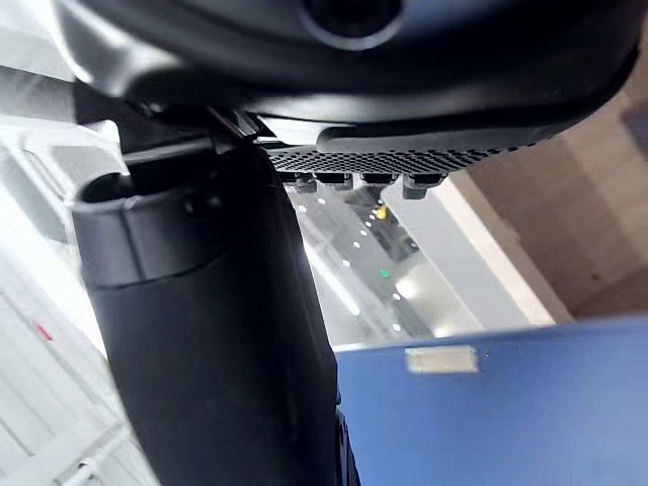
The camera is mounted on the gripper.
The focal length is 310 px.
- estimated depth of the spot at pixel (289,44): 3.9 cm
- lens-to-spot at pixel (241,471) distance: 6.3 cm
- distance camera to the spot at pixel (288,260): 6.8 cm
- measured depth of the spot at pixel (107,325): 5.3 cm
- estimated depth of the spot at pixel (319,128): 5.8 cm
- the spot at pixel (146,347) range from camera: 5.3 cm
